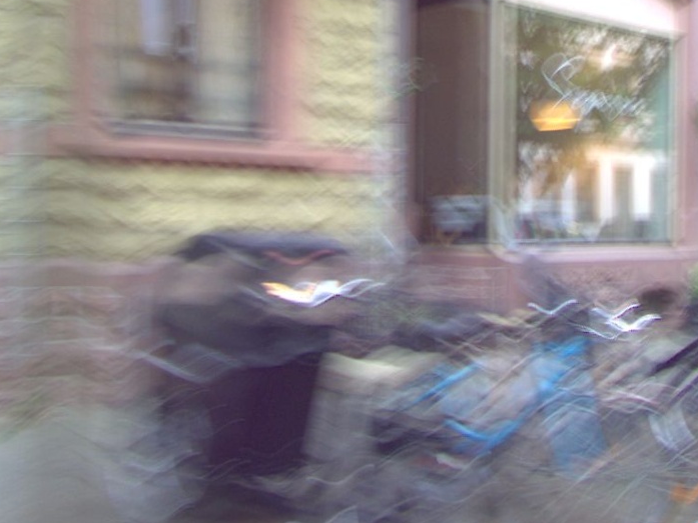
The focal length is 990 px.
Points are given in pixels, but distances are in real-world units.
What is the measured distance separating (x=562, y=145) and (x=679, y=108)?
2019mm

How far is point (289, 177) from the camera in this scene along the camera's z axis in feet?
25.1

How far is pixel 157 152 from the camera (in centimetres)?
689

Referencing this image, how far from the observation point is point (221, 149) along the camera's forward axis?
281 inches

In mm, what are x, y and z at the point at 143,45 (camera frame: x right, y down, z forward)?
(-2719, -2779, 13274)

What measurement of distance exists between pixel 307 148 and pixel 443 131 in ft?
24.3

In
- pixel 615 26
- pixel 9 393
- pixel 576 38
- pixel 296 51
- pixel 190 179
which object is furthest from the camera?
pixel 576 38

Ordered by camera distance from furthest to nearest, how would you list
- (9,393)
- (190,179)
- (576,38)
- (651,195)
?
(576,38), (651,195), (190,179), (9,393)

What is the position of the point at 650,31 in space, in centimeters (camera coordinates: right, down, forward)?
(347, -255, 1124)

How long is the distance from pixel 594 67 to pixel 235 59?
20.1 feet

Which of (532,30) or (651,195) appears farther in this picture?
(532,30)

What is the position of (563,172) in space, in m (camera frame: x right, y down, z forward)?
(2.78, -1.12, 12.71)

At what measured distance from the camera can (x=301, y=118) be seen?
765 cm

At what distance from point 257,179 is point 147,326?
2751mm

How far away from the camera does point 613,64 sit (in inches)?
485

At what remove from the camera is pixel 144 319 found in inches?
187

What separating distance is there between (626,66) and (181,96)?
6.86m

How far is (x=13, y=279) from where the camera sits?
6236 mm

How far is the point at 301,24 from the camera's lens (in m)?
7.66

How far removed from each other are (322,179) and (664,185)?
5425mm

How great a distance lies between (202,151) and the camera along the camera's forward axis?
23.3ft

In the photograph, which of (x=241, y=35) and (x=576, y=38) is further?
(x=576, y=38)
